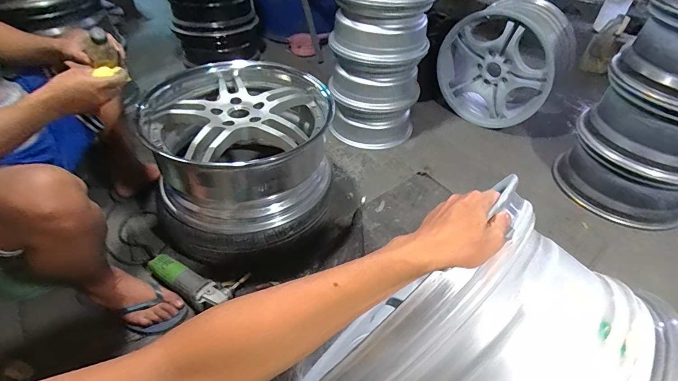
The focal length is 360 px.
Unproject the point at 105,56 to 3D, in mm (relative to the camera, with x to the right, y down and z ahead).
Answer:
(-545, -313, 839)

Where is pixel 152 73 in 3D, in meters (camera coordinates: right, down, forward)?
(-1.246, -0.779, 2.400)

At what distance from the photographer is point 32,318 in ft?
3.15

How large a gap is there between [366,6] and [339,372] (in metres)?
1.13

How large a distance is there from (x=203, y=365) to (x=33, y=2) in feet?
3.81

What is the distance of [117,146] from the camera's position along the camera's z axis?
3.857 feet

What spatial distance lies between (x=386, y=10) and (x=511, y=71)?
1.905 ft

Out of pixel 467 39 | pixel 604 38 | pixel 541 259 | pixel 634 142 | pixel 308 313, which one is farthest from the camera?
pixel 604 38

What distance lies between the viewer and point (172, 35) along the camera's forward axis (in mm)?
2053

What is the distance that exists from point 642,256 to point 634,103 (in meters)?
0.45

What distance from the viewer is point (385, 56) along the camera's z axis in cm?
127.3

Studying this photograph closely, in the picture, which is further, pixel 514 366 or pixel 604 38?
pixel 604 38

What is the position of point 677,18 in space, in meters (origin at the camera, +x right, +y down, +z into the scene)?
(0.872, -0.443, 0.927)

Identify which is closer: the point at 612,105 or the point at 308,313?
the point at 308,313

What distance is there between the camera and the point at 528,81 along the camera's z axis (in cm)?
137.7

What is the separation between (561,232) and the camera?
1.10 meters

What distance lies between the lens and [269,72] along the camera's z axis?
3.639 ft

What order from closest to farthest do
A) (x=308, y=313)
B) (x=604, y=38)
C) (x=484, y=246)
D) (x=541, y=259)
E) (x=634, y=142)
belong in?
(x=308, y=313)
(x=484, y=246)
(x=541, y=259)
(x=634, y=142)
(x=604, y=38)

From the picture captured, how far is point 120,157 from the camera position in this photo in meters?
1.23

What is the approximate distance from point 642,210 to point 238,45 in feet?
6.46

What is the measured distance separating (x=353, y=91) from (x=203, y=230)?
2.543 ft

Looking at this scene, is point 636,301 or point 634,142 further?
point 634,142

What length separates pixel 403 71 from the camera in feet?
4.25
